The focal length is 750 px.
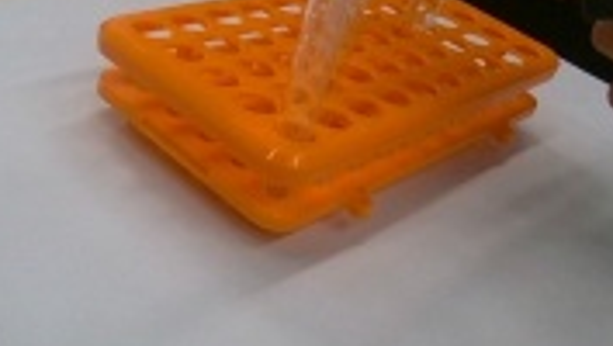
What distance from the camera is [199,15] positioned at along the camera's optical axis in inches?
14.39

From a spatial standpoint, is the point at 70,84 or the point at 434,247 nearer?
the point at 434,247

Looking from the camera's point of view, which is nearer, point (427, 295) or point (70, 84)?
point (427, 295)

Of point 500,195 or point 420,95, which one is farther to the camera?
point 500,195

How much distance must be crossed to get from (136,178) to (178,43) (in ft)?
0.20

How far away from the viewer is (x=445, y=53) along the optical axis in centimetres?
40.8

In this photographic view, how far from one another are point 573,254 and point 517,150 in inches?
3.71

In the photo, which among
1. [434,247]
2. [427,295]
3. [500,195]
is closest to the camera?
[427,295]

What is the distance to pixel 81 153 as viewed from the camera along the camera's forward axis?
332 millimetres

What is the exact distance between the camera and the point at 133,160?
33.9 cm

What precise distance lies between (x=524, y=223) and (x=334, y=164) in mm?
132

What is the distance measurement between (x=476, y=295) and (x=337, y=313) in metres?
0.07

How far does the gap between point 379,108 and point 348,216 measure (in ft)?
0.17

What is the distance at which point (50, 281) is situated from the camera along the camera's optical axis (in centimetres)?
26.5

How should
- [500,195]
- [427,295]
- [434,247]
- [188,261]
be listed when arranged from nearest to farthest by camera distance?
[188,261]
[427,295]
[434,247]
[500,195]

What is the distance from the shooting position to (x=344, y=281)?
0.31m

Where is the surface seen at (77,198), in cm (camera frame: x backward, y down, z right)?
(-30.7, 1.1, -9.5)

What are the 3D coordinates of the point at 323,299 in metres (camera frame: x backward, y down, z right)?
(-0.296, 0.050, 0.007)

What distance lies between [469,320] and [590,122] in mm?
248

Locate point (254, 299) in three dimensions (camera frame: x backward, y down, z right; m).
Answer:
(-0.286, 0.049, -0.020)

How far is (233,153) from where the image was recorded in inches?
11.63

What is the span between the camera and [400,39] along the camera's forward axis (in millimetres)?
407

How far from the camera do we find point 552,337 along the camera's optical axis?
31.5 centimetres
